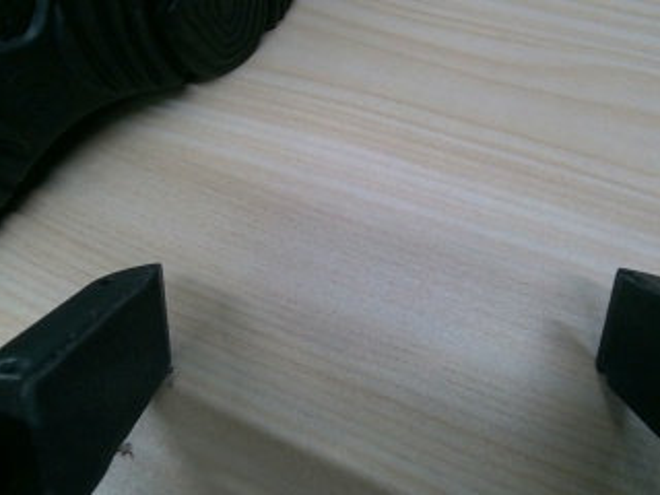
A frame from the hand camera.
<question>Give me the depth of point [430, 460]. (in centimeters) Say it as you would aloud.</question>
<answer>Nine centimetres.</answer>
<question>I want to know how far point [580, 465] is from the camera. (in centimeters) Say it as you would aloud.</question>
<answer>Nine centimetres.</answer>
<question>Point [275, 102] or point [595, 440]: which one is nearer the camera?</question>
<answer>Point [595, 440].</answer>
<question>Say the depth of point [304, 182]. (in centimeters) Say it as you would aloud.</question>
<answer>Twelve centimetres.</answer>
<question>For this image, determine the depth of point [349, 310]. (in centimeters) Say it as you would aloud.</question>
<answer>Ten centimetres.</answer>
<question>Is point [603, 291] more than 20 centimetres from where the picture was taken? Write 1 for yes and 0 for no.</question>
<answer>0</answer>
